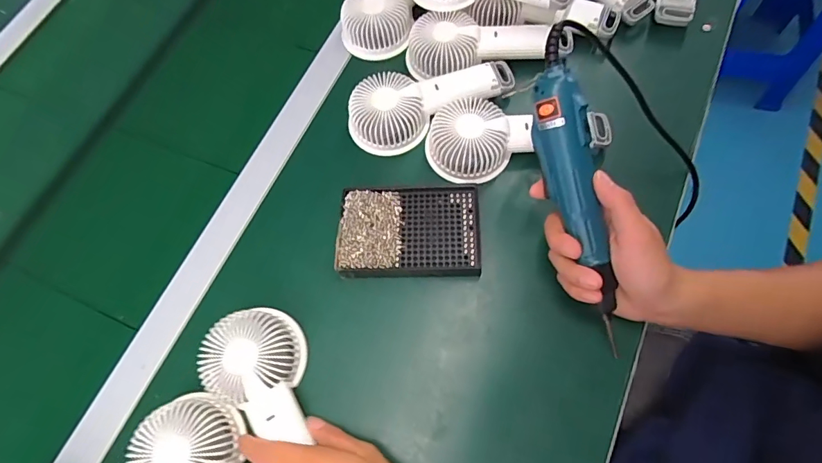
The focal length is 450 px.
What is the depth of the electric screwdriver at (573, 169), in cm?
36.0
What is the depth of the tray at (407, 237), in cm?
44.6
